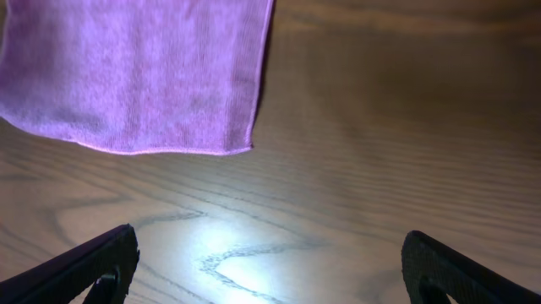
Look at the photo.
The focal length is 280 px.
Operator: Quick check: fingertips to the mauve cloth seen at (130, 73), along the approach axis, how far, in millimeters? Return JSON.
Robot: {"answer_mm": 209}
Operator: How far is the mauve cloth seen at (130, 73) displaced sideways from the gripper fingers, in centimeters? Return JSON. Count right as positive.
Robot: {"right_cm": -13.9}
